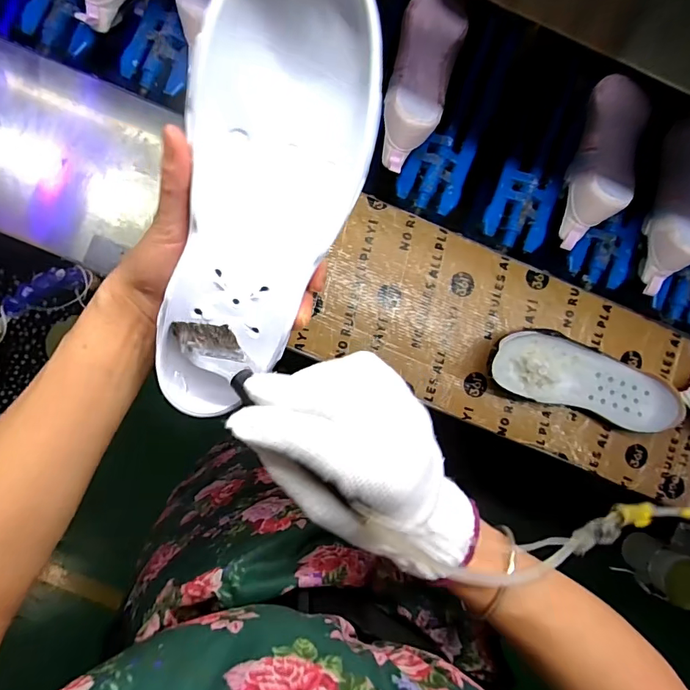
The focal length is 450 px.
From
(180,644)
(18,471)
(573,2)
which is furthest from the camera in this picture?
(573,2)

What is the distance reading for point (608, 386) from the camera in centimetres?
59.8

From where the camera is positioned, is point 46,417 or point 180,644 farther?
point 46,417

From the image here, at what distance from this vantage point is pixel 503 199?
0.645 meters

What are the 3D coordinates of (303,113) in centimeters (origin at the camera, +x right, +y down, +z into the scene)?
(-2.2, -12.2, 23.5)

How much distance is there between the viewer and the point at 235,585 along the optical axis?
294mm

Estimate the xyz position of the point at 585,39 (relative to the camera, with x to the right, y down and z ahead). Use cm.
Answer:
(33.1, -42.0, 61.4)

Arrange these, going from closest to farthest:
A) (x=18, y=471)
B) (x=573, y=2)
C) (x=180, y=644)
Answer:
(x=180, y=644), (x=18, y=471), (x=573, y=2)

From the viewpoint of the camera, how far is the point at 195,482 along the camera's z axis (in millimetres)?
526

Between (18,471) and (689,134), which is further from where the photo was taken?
(689,134)

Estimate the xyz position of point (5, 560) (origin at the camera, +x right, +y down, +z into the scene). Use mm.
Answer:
(-196, 125, 258)

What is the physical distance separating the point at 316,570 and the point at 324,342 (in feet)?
1.111

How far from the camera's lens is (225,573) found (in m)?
0.297

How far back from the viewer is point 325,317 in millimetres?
601

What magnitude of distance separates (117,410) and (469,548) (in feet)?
0.789

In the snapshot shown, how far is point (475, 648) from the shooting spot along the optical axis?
0.316m

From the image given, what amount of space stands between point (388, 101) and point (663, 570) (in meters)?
0.783

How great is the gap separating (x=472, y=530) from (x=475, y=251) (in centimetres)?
42.2

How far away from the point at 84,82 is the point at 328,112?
53.6 centimetres

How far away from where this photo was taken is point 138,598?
14.00 inches

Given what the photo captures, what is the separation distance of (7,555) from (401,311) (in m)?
0.474

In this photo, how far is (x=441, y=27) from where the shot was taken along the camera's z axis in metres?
0.579

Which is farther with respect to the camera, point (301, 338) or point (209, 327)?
point (301, 338)
